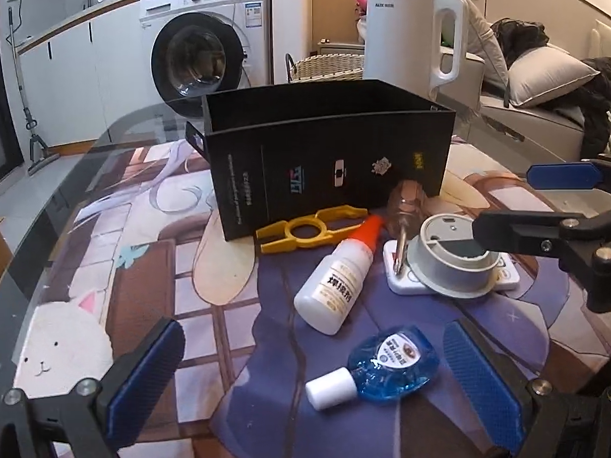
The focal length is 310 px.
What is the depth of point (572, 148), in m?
1.018
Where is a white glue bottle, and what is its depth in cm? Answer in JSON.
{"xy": [334, 286], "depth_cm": 14.3}
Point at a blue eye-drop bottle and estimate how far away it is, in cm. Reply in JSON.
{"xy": [390, 367], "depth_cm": 11.2}
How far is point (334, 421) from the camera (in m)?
0.108
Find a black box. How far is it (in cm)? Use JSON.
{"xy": [327, 157], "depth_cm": 19.0}
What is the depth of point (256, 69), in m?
1.178
